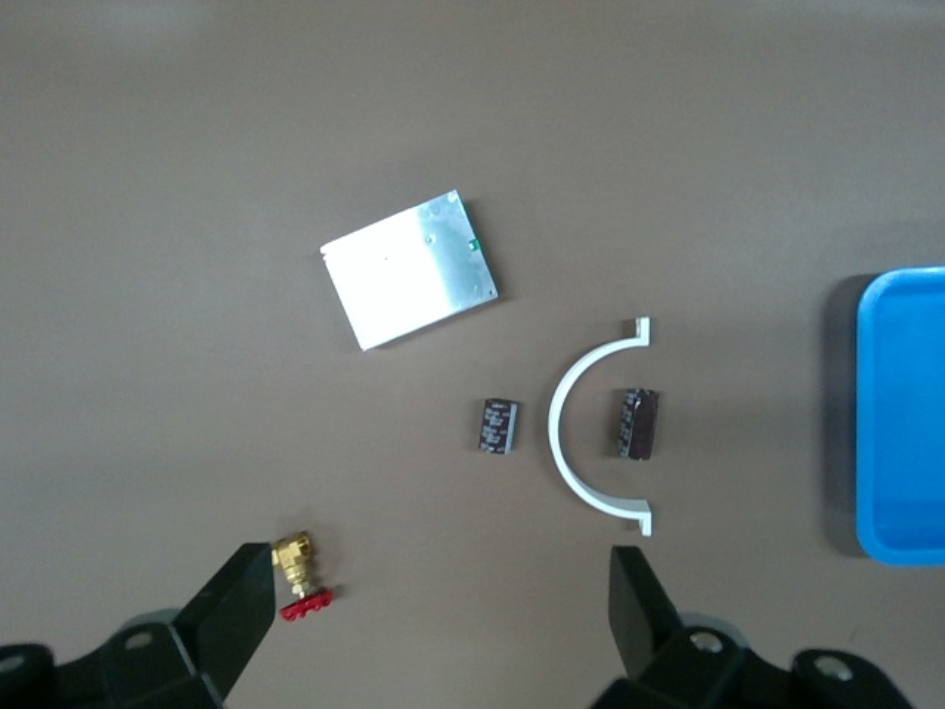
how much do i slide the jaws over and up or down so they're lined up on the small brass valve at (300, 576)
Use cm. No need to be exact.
left: 16 centimetres / down: 18 centimetres
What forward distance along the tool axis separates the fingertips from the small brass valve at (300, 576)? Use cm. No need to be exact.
37 centimetres
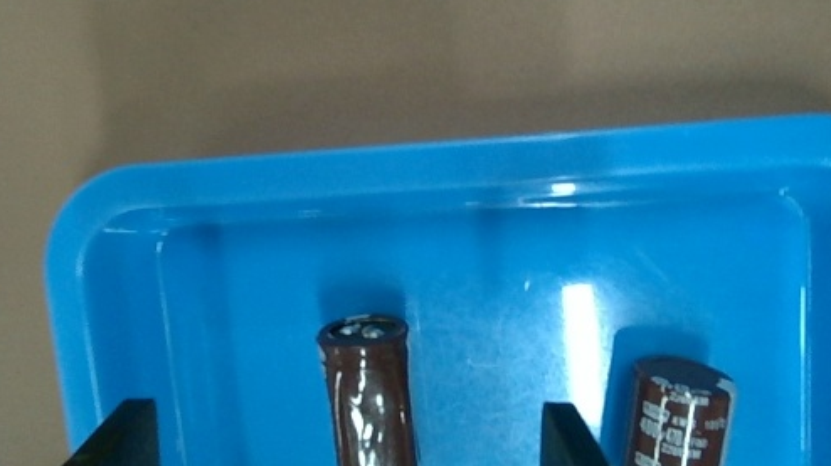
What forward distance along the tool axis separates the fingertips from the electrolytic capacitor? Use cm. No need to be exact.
4 centimetres
